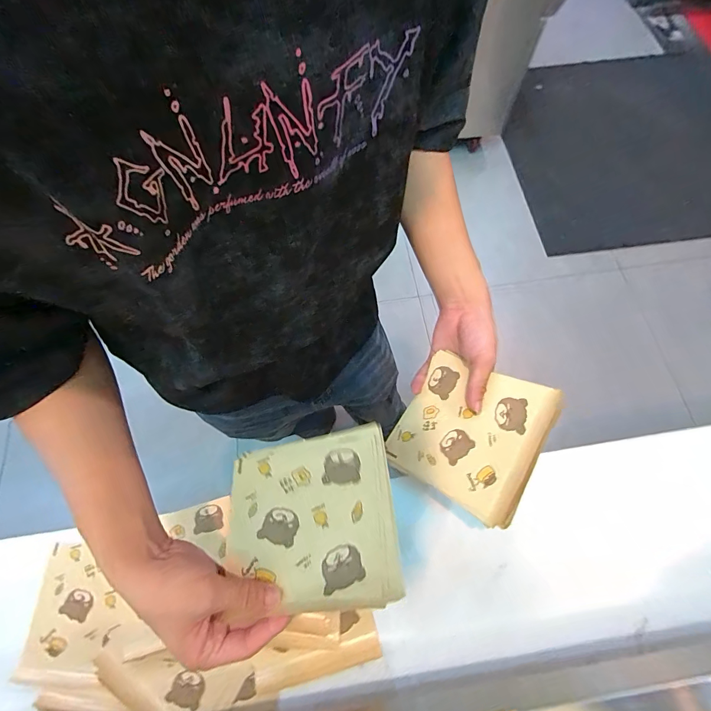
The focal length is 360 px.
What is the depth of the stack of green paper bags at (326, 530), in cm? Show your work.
Edges: (334, 433), (334, 611)
Actual span ≈ 15.9 cm
Span in pixels = 611 - 433 = 178 px
Distance = focal length · actual span / span in pixels = 360 · 15.9 / 178 = 32.2 cm
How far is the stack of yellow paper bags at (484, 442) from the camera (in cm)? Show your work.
Edges: (550, 387), (487, 527)
Actual span ≈ 16.8 cm
Span in pixels = √((550 - 487)² + (527 - 387)²) = 154 px
Distance = focal length · actual span / span in pixels = 360 · 16.8 / 154 = 39.3 cm
